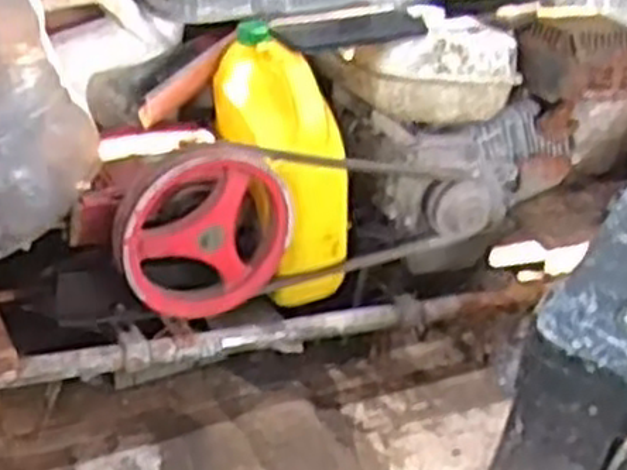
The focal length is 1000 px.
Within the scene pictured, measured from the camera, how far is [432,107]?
3.809 feet

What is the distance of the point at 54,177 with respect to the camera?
3.181 ft

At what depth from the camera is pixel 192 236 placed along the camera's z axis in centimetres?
101.7

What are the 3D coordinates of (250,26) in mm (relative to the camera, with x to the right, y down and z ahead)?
(-69, -230, 1100)

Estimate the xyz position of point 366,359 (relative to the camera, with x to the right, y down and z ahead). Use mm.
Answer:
(67, 158, 1285)

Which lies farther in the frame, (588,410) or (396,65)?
(396,65)

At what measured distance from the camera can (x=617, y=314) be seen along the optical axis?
1041 millimetres

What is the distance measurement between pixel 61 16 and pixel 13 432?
1.527ft

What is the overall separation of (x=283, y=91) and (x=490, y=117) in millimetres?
292

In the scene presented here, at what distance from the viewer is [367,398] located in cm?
123.4

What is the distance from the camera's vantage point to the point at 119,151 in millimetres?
1048

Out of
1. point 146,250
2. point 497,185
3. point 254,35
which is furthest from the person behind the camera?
point 497,185

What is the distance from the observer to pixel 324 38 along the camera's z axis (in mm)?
1220

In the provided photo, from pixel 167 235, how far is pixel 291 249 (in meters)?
0.156

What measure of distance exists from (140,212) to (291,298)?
25.1 centimetres

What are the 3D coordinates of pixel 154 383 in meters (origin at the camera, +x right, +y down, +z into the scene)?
(-0.185, 0.173, 1.164)

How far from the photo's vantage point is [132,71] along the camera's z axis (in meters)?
1.145

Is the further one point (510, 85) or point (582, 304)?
point (510, 85)

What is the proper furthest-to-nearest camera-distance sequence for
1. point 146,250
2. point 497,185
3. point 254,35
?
point 497,185 → point 254,35 → point 146,250

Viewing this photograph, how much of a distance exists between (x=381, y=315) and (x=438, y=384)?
0.144 metres

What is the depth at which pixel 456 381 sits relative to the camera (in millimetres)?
1271

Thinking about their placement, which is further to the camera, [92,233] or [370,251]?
[370,251]

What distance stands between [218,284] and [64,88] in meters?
0.262
